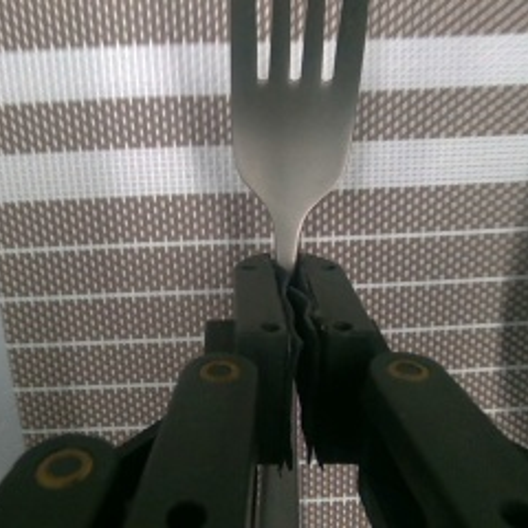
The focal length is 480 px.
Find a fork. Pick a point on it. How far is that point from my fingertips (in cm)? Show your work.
Where the fingertips would meet: pixel (279, 291), depth ~ 11.2 cm
Fork: pixel (291, 115), depth ~ 8.7 cm
Forward = object depth - fingertip depth = 8.7 - 11.2 = -2.5 cm
Right of the fingertips ~ 0.0 cm
Down from the fingertips ~ -3.3 cm
Distance = sqrt(forward**2 + right**2 + down**2) = sqrt((-2.5)**2 + 0.0**2 + (-3.3)**2) = 4.1 cm
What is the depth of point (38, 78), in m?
0.110
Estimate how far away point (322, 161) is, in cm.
8.9
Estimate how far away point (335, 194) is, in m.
0.119
